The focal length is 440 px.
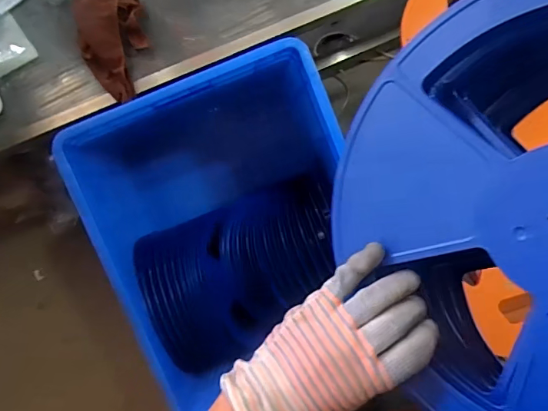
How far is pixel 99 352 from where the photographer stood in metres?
1.265

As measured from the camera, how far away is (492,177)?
0.970 feet

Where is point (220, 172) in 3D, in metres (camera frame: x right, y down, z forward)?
(-0.147, -0.092, 1.230)

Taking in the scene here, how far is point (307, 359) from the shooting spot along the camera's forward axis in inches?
12.34

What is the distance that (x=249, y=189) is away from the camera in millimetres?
1259

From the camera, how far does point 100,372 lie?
124.6cm

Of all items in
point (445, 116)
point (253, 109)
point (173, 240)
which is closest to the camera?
point (445, 116)

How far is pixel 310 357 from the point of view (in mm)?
313

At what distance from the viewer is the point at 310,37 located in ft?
4.316

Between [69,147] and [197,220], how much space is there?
28.7 centimetres

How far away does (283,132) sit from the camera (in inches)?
47.96

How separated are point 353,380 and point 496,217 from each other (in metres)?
0.145

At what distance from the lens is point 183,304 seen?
2.852 feet

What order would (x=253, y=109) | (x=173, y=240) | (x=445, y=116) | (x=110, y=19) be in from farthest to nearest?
(x=253, y=109), (x=173, y=240), (x=110, y=19), (x=445, y=116)

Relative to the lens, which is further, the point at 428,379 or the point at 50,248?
the point at 50,248

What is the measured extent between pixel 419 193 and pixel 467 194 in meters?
0.035

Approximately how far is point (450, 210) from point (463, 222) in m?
0.012

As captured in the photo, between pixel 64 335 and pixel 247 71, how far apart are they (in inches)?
35.93

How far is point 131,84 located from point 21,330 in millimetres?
770

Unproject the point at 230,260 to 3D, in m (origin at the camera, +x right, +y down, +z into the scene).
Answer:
(-0.094, 0.118, 0.952)

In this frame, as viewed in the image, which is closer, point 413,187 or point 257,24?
point 413,187

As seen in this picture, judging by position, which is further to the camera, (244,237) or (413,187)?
(244,237)

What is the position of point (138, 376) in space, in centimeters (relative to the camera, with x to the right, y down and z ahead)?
(-38.9, 49.3, 127.9)
